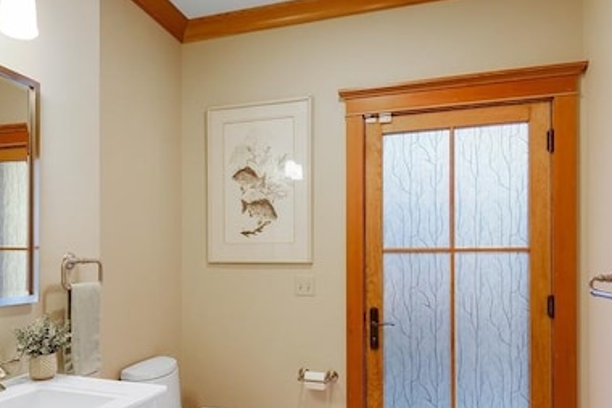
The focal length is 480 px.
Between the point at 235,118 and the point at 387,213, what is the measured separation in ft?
3.34

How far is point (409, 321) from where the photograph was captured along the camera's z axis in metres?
2.50

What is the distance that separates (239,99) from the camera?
2831mm

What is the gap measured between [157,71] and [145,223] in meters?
0.84

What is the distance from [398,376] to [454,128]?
1.29 meters

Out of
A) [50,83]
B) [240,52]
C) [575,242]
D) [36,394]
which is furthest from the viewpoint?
[240,52]

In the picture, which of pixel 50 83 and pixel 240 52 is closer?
pixel 50 83

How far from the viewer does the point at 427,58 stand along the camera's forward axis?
260 cm

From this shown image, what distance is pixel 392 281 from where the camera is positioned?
2.54 m

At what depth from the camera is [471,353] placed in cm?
241

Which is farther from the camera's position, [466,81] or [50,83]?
[466,81]

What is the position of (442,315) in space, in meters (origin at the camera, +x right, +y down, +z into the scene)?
(0.68, 0.57, 2.47)

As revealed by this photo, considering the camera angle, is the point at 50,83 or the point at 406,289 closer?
the point at 50,83

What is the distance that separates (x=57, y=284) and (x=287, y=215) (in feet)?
4.30

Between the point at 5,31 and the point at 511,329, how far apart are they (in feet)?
7.92

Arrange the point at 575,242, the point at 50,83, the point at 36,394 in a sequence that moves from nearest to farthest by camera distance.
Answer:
the point at 36,394 → the point at 50,83 → the point at 575,242

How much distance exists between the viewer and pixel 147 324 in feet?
7.86

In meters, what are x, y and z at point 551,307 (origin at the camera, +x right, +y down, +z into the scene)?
(1.14, 0.49, 2.35)

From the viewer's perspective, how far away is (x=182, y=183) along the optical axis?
2860mm

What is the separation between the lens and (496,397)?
237 centimetres

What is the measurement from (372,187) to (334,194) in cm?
20

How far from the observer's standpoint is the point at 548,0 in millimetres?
2495

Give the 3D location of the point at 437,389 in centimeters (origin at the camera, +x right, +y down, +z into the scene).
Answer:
(66, 94, 244)
